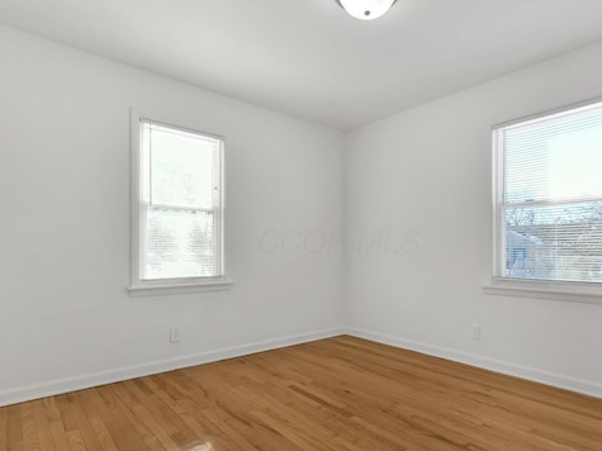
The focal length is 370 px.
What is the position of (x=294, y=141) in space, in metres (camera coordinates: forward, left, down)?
(4.60, 0.06, -1.03)

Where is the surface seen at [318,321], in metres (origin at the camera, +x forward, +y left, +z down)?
(4.68, -0.25, 1.24)

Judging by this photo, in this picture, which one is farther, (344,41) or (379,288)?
(379,288)

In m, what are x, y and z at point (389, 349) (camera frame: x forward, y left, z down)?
(4.10, -1.03, 1.43)

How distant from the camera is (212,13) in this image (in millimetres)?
2663

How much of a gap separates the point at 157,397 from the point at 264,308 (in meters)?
1.52

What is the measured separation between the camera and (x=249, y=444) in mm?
2152

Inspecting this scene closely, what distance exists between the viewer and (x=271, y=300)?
4.28 meters

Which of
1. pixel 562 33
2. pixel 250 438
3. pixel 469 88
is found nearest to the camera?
pixel 250 438

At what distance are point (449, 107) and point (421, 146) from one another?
0.49 metres

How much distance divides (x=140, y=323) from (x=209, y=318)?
25.6 inches

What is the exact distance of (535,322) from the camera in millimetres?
2980

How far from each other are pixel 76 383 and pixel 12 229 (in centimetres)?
128

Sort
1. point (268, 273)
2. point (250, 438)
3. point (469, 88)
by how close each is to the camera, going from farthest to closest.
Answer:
point (268, 273)
point (469, 88)
point (250, 438)

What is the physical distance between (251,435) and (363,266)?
2.82 meters

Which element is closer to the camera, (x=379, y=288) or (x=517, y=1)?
(x=517, y=1)

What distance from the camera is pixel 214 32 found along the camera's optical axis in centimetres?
289

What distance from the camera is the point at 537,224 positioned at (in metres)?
3.06

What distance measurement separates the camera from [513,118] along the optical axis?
10.6 ft

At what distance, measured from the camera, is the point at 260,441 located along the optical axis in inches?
85.6

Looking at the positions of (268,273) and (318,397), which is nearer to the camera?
(318,397)

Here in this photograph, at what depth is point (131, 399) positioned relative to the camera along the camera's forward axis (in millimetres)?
2875

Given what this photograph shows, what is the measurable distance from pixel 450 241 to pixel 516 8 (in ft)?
6.86
